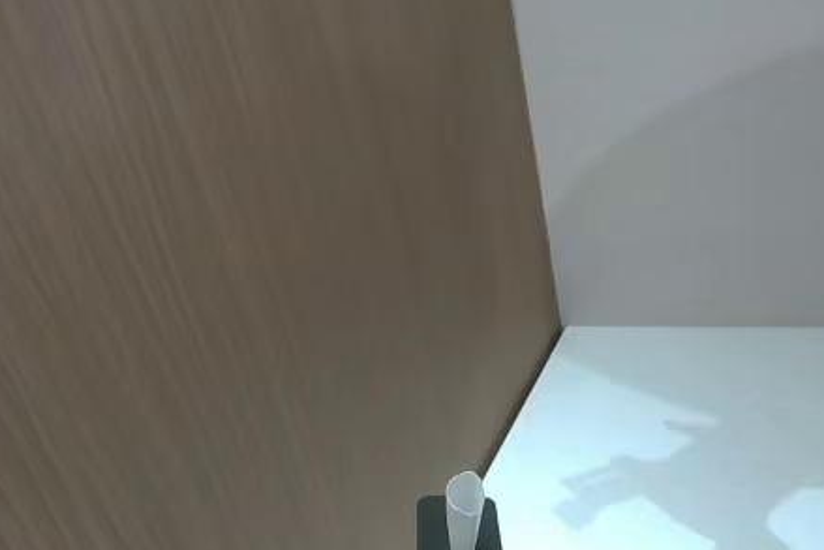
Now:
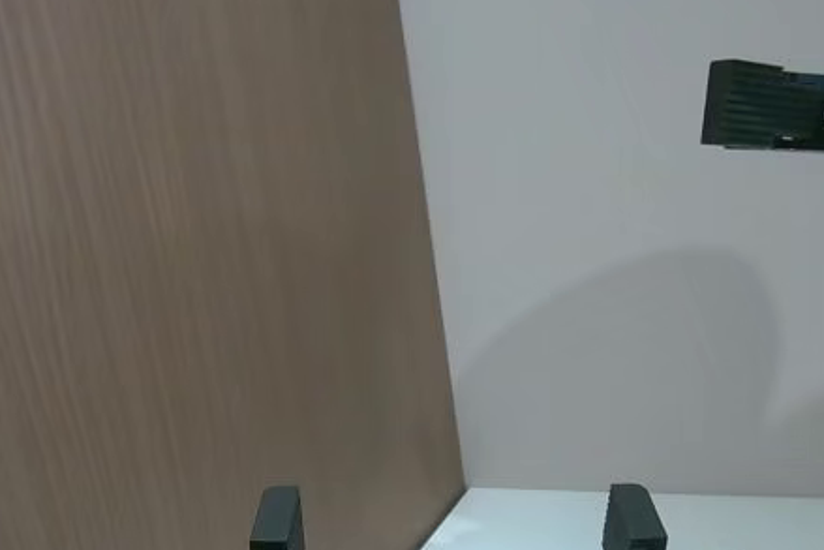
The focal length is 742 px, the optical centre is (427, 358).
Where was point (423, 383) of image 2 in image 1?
[518, 225]
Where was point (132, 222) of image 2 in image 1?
[219, 102]
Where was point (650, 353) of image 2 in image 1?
[773, 178]
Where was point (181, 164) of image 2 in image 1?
[261, 17]
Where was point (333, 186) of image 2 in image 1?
[420, 12]
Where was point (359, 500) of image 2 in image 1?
[466, 362]
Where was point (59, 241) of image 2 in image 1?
[146, 142]
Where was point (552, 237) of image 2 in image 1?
[665, 47]
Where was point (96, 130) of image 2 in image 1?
out of view
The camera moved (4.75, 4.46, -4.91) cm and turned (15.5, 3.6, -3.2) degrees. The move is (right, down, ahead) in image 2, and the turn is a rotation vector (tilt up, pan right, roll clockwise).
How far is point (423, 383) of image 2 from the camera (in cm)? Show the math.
In image 1: (518, 225)
Lens distortion: small
With the camera's turn undone = (518, 225) rotated by (-15.5, -3.6, 3.2) degrees = (472, 431)
Parallax in x = 472 - 423 = 49 px
Pixels from centre = 472 - 427 = 45 px
Depth = (focal length × move right - pixels from centre × move ahead) / parallax = (742 × 4.75 - 45 × (-4.91)) / 49 = (3524.5 - (-220.95)) / 49 = 3745.45 / 49 = 76.4 cm
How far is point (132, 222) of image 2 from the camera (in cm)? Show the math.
In image 1: (219, 102)
Lens distortion: small
With the camera's turn undone = (219, 102) rotated by (-15.5, -3.6, 3.2) degrees = (189, 298)
Parallax in y = 298 - 222 = 76 px
Pixels from centre = 298 - 358 = -60 px
Depth = (focal length × move down - pixels from centre × move ahead) / parallax = (742 × 4.46 - (-60) × (-4.91)) / 76 = (3309.32 - 294.6) / 76 = 3014.72 / 76 = 39.7 cm
